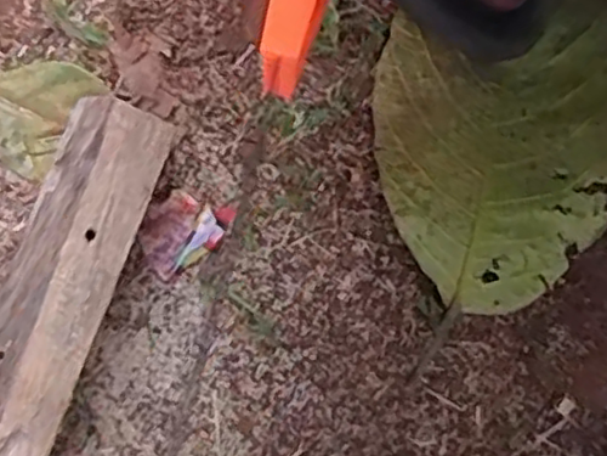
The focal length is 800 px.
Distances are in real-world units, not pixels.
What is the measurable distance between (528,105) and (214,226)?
0.195m

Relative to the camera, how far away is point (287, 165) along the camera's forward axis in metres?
0.450

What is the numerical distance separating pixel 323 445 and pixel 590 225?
18.6cm

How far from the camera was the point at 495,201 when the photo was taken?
17.22 inches

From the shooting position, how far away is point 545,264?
43.5cm

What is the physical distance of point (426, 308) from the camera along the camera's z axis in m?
0.436

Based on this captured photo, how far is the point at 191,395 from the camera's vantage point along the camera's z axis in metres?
0.413

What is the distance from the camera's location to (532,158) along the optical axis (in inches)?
17.88

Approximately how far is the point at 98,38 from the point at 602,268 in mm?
315

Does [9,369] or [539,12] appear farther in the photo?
[539,12]

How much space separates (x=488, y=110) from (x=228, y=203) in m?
0.160

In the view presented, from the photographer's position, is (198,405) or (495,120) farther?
(495,120)

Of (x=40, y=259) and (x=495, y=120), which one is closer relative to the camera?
(x=40, y=259)

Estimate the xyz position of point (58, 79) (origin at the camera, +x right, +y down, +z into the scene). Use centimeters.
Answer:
(-13.9, -8.4, 44.3)

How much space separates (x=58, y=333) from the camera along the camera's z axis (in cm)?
37.2

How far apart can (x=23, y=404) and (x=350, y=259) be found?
0.606ft

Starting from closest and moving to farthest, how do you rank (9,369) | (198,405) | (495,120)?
(9,369) → (198,405) → (495,120)

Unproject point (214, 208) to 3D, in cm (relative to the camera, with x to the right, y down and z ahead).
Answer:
(-5.0, -1.1, 44.0)

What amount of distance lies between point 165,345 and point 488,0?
0.881ft

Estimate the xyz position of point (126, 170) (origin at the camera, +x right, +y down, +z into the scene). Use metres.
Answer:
(-0.089, -0.029, 0.393)

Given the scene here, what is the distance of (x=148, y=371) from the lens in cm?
41.4

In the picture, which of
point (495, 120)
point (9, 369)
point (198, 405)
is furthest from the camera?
point (495, 120)

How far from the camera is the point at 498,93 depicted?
0.472m
